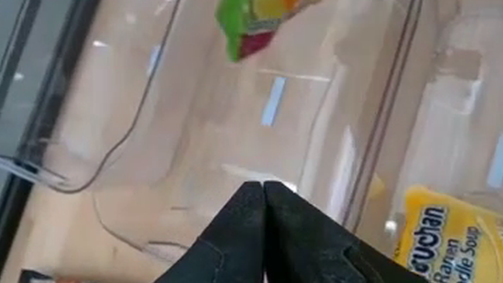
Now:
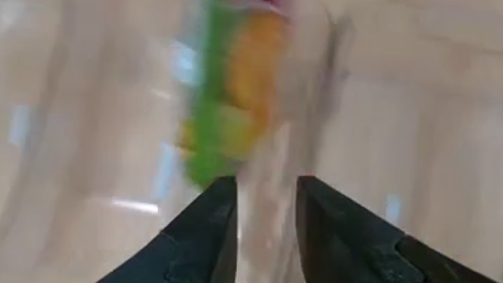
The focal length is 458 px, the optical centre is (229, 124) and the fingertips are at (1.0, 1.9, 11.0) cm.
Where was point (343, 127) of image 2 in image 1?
[455, 63]
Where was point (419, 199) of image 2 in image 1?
out of view
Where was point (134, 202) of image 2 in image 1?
[244, 129]
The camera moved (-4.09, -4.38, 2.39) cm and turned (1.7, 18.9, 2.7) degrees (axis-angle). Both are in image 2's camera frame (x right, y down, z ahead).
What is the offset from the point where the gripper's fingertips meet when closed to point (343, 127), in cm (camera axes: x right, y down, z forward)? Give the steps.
In image 1: (455, 63)
Lens distortion: small
Corrected for the turn = (455, 63) rotated by (-1.7, -18.9, -2.7) degrees = (285, 76)
Disparity in x = 285 - 343 = -58 px
Pixels from centre = 285 - 229 = 56 px
Depth = (focal length · move right - pixels from centre · move ahead) / disparity = (458 · (-4.09) - 56 · 2.39) / (-58) = (-1873.22 - 133.84) / (-58) = -2007.06 / (-58) = 34.6 cm
Right of the camera = (x - centre x) · depth / focal length = (343 - 229) · 34.6 / 458 = 8.6 cm
Down from the camera = (y - centre y) · depth / focal length = (127 - 124) · 34.6 / 458 = 0.2 cm
Offset = (right, down, depth) - fingertips = (8.6, 0.2, 34.6) - (1.0, 1.9, 11.0) = (7.6, -1.7, 23.6) cm
Between the fingers? no
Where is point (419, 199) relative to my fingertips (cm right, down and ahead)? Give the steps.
In image 1: out of view, so can't triangulate
Depth ≈ 33.9 cm
Right of the camera = (x - centre x) · depth / focal length = (419 - 229) · 33.9 / 458 = 14.1 cm
Down from the camera = (y - centre y) · depth / focal length = (199 - 124) · 33.9 / 458 = 5.6 cm
Offset = (right, down, depth) - fingertips = (14.1, 5.6, 33.9) - (1.0, 1.9, 11.0) = (13.1, 3.7, 22.9) cm
Between the fingers? no
